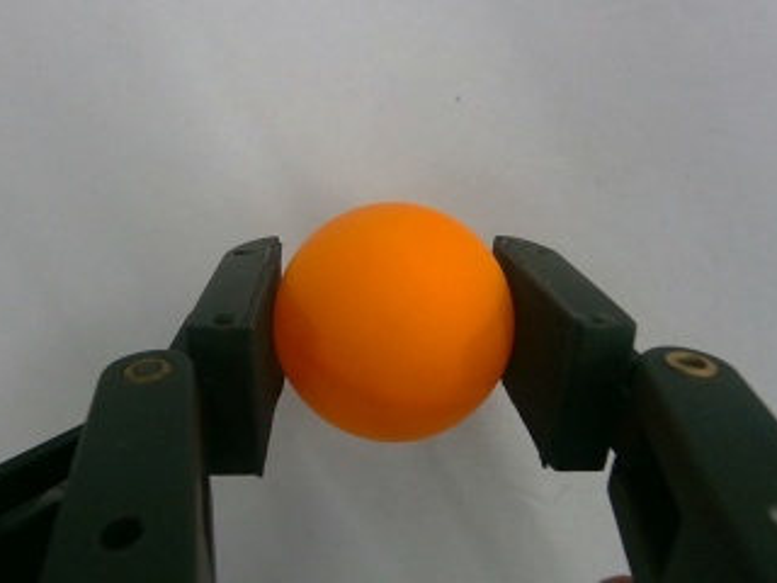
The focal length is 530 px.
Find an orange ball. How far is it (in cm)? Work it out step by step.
Position in the image: (394, 309)
Edge pixels: (310, 238), (477, 404)
Apparent span = √((477 - 310)² + (404 - 238)²) = 235 px
Actual span ≈ 4.1 cm
Distance from the camera = focal length · actual span / apparent span = 530 · 4.1 / 235 = 9.2 cm
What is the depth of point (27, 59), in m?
0.126
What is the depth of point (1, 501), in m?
0.063
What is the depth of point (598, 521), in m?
0.135
